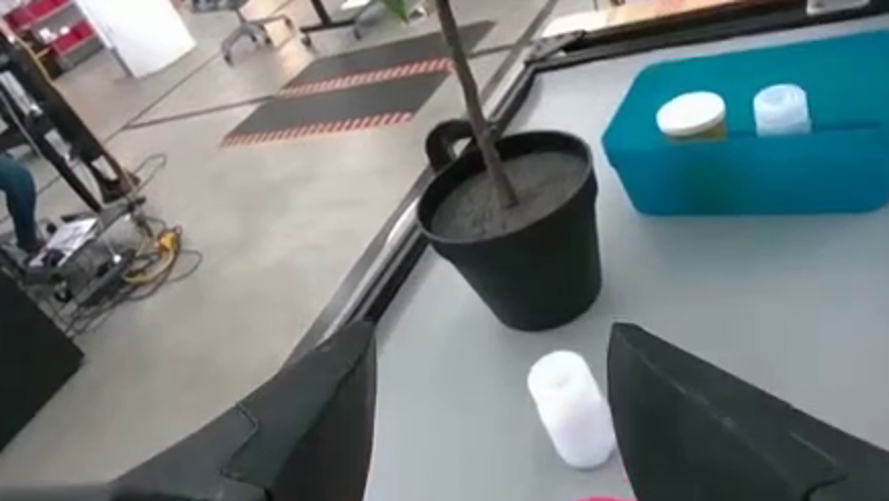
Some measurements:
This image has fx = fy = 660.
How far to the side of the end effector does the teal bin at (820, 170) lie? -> 22.9 cm to the right.
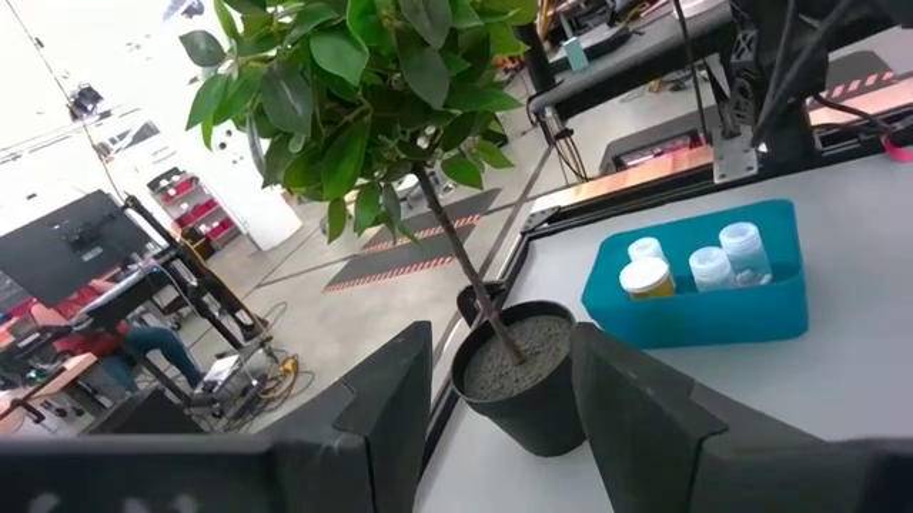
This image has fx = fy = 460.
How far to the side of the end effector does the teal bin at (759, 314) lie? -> 23.3 cm to the right.
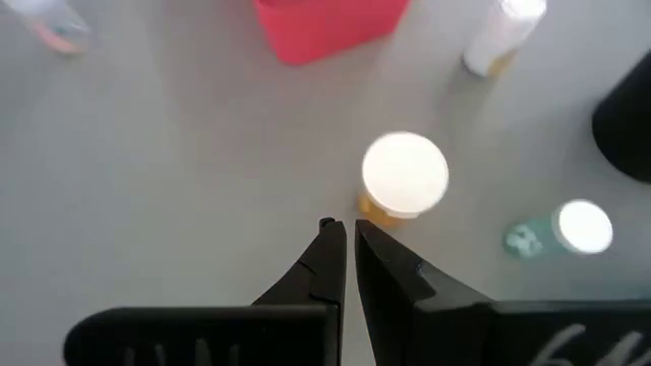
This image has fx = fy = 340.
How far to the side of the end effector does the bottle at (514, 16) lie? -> 10.9 cm to the right.
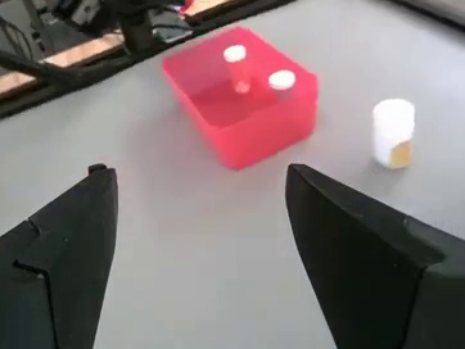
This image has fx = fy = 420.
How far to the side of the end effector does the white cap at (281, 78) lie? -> 10.5 cm to the right.
